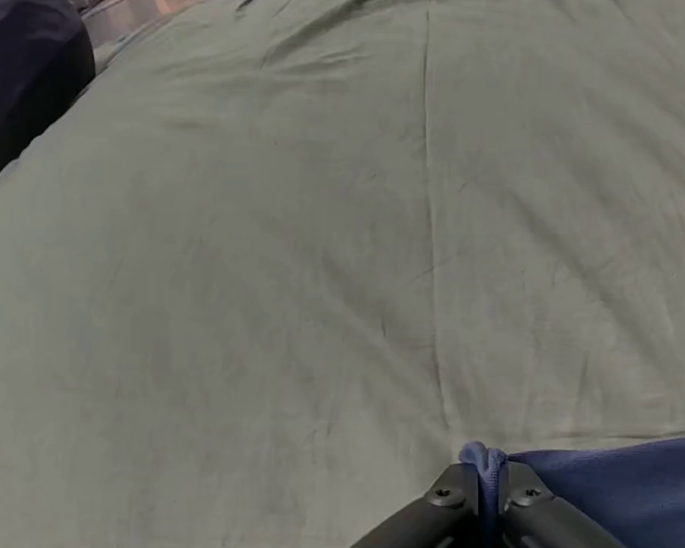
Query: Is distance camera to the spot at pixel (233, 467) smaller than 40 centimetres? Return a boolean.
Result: True
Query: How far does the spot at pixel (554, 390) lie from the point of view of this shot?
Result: Approx. 14.6 centimetres
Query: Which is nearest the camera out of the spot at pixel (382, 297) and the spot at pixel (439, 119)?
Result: The spot at pixel (382, 297)
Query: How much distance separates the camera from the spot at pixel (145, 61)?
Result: Approx. 56.3 centimetres
